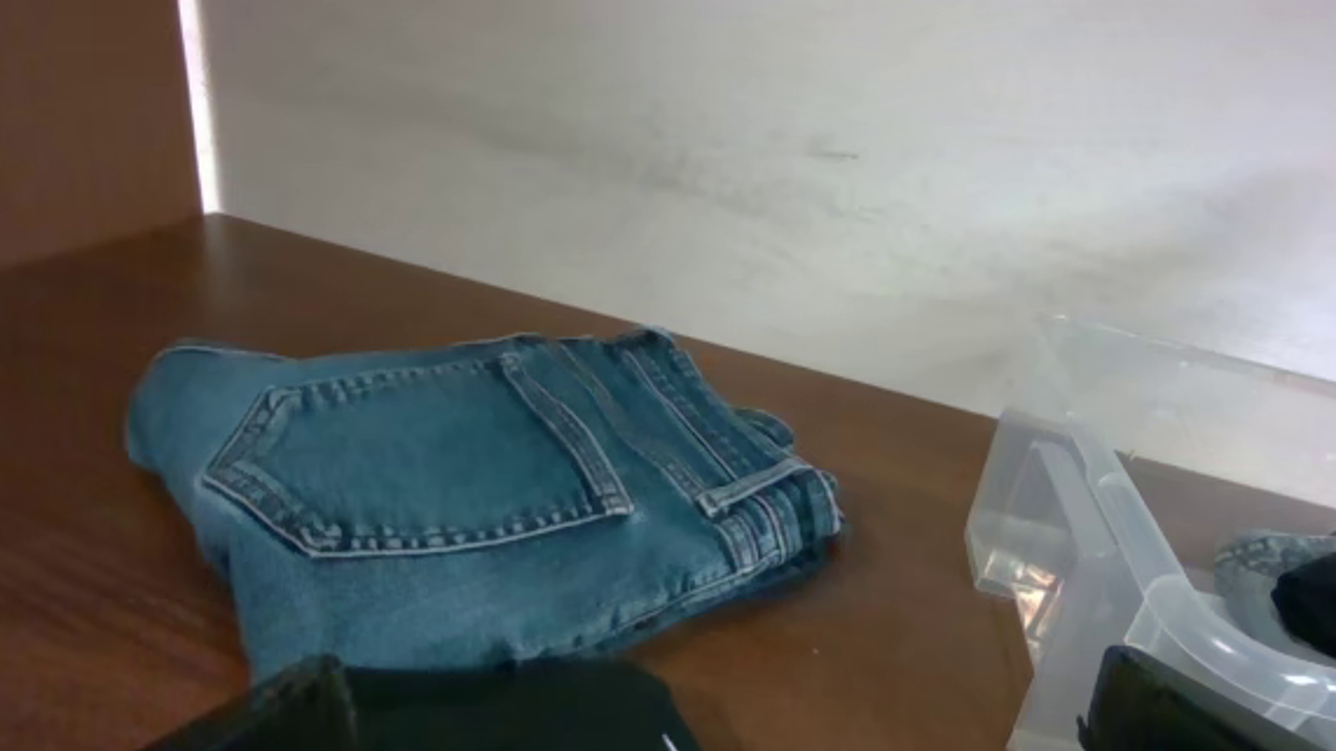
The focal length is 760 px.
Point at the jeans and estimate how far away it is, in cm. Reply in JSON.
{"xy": [480, 504], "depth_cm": 31.1}
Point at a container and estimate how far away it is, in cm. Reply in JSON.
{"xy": [1131, 405], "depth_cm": 41.5}
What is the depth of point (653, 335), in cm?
49.6
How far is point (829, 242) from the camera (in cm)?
58.7
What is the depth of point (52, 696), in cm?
26.4
